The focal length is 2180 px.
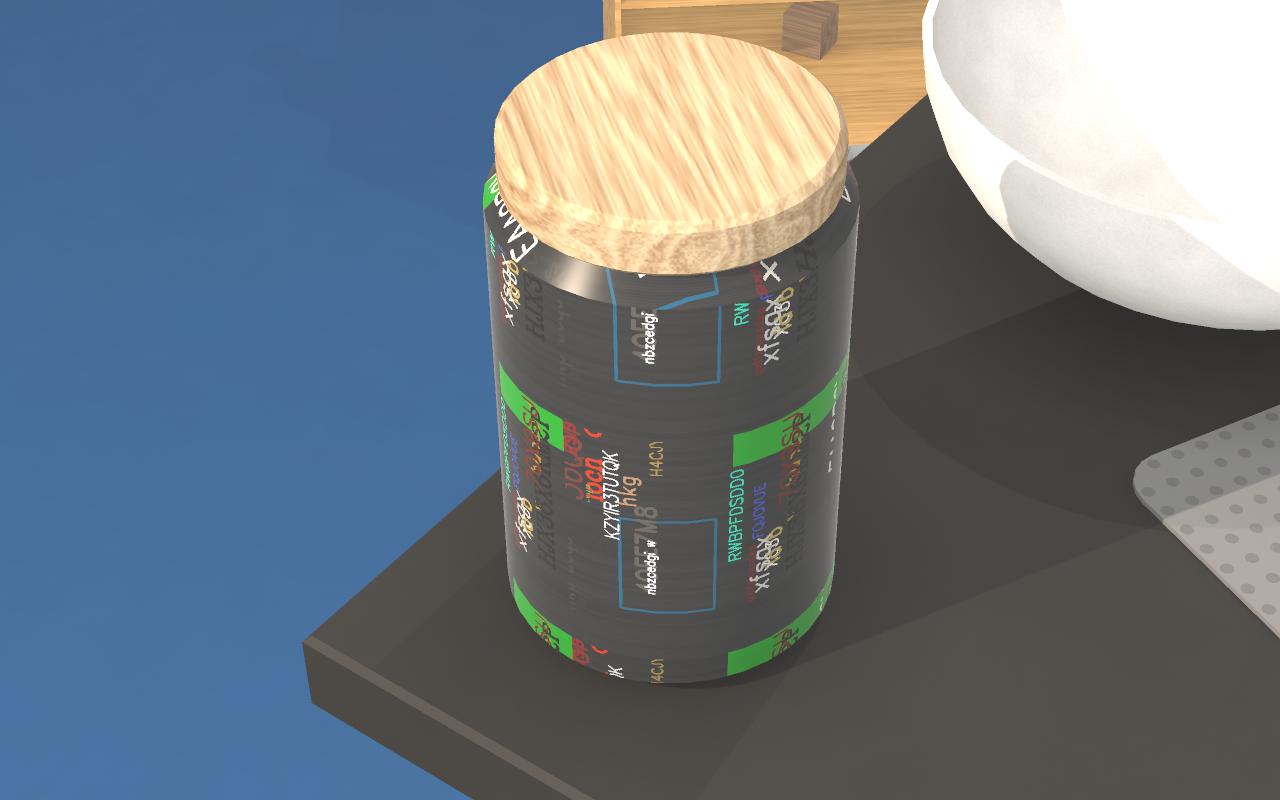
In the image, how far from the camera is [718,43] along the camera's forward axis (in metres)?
0.523

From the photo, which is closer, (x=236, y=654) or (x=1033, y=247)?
(x=1033, y=247)

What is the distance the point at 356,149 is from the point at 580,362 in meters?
1.743

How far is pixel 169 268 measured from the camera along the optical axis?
6.731 ft

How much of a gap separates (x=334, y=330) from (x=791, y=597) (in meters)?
1.464

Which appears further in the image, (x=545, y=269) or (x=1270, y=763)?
(x=1270, y=763)

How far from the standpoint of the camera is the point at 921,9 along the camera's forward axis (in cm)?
210.1

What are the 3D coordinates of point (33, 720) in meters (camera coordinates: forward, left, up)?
(1.631, 0.454, -0.240)

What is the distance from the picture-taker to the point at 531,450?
0.527 metres

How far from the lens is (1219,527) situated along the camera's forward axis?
1.986 feet

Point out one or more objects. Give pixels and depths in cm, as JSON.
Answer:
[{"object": "jar", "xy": [671, 350], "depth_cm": 48.6}]

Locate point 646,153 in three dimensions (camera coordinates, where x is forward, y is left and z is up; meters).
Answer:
(0.488, -0.001, 0.055)

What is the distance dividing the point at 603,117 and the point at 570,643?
5.57 inches

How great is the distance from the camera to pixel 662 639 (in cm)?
54.7

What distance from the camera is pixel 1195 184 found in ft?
2.379

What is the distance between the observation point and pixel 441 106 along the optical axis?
7.405ft

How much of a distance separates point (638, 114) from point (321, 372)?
1.462 metres

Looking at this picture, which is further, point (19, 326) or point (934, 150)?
point (19, 326)
